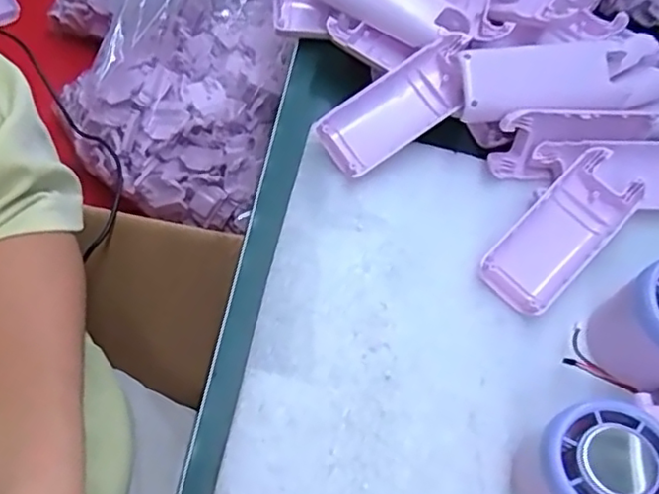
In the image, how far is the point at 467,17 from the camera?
1.379 ft

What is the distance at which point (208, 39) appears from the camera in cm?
56.6

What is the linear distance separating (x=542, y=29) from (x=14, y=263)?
1.164 ft

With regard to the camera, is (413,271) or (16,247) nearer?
(16,247)

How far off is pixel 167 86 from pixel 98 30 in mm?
170

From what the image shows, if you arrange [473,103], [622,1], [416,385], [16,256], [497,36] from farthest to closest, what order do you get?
[622,1]
[497,36]
[473,103]
[416,385]
[16,256]

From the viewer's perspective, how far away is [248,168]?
1.673 feet

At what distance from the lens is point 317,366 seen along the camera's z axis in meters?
0.33

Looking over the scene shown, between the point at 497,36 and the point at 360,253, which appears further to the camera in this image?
the point at 497,36

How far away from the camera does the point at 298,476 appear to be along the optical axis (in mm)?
295

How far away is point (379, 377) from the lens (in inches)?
12.89

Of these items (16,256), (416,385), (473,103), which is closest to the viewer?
(16,256)

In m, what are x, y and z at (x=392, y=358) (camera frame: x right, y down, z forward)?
(0.031, 0.061, 0.333)

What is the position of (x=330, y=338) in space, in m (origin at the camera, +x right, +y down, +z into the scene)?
(-0.001, 0.051, 0.333)

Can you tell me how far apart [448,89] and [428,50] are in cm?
2.6

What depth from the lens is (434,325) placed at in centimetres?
34.7

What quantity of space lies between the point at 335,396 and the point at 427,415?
1.90 inches

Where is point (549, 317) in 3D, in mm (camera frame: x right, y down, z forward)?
(117, 40, 351)

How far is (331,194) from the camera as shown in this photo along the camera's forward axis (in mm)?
381

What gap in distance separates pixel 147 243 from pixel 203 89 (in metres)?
0.15

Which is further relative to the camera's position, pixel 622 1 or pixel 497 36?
pixel 622 1

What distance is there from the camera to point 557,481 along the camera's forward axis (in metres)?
0.27

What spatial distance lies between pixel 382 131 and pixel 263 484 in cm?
21.8
